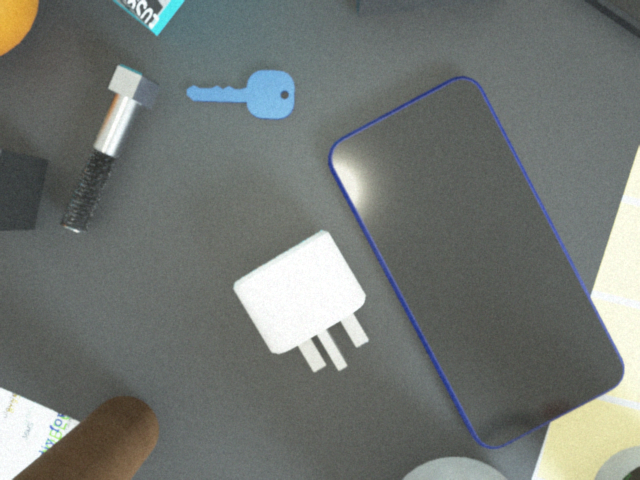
what is distance between the bolt at <109, 142> and pixel <99, 242>
Measure in centimetres. Return JSON.
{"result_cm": 4.7}

Give me the direct distance from the plug at <304, 300> to the key at <255, 95>. Measure in centimetres. Return JSON.
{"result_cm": 9.6}

Give an estimate of the distance between pixel <481, 95> and the phone at <476, 262>. Measure in centimetres. Return JSON.
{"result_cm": 7.3}

Measure the straight-line distance from pixel <233, 314> to pixel <70, 270>. Measure in centimetres. Return JSON.
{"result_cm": 7.8}

Estimate the distance between the camera and the phone at <476, 262>. Measure in centimetres. Return JSON.
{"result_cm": 23.0}

How far is the bolt at <109, 142> from where the picture was taken in centimetres? Return JSON.
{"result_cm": 22.2}

How far from the camera would you say pixel <70, 270> is in centimetres? Return JSON.
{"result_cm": 23.9}

depth of the plug at <304, 300>
Measure in centimetres. Return JSON.
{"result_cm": 20.6}

